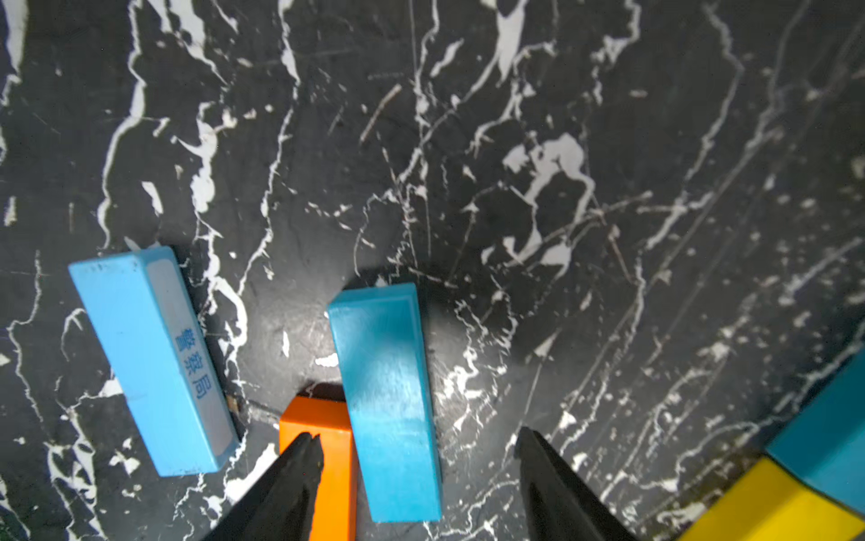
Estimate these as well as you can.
gripper-frame in-plane TCP move to the yellow block near (770, 508) ... right by 0.129 m, down by 0.033 m
fingertip advance needed to reach the orange rectangular bar near (313, 415) ... 0.019 m
the yellow block near (770, 508) distance from viewpoint ... 0.111 m
the orange rectangular bar near (313, 415) left or right of hand ... left
